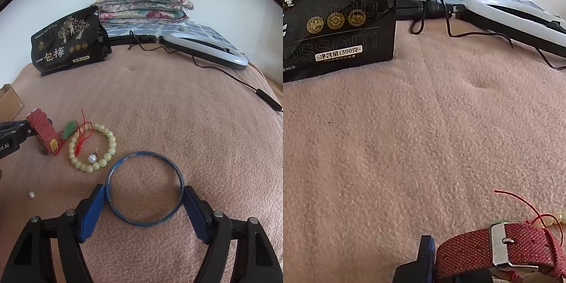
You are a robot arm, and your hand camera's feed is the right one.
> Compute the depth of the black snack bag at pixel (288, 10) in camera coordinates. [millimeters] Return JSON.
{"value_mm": 192}
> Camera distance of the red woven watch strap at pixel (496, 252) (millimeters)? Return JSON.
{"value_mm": 81}
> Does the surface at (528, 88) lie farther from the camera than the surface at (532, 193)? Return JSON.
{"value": true}
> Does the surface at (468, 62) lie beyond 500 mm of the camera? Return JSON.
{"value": false}
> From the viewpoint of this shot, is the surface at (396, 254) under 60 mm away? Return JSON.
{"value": false}
